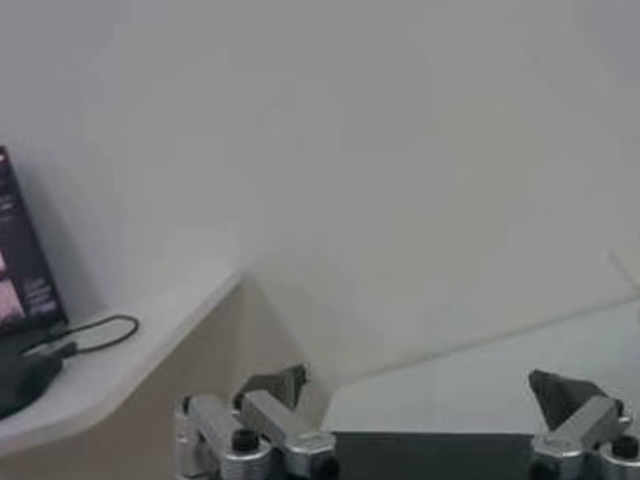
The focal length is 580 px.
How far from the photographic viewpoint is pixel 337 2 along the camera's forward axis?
2.212 feet

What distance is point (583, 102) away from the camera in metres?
0.641

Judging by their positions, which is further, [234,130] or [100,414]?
[234,130]

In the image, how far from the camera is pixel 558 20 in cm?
62.3

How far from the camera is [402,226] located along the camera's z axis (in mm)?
729

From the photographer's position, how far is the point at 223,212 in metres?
0.779

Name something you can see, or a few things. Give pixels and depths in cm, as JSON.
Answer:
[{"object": "mouse", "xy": [9, 386], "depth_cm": 54.9}]

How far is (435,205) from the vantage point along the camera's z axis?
713 mm

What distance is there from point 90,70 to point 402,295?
48.7cm

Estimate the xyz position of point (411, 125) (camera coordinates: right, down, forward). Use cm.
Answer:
(11.2, -13.9, 69.3)

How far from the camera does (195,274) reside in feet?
2.656

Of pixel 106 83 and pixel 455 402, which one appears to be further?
pixel 106 83

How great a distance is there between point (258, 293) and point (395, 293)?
18.6 centimetres

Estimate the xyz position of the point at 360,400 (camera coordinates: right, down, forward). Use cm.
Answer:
(5.3, 20.5, 74.0)

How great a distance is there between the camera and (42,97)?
0.790 meters

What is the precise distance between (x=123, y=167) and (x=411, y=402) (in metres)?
0.477

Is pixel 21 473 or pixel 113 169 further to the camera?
pixel 21 473

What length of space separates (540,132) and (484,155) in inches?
2.81
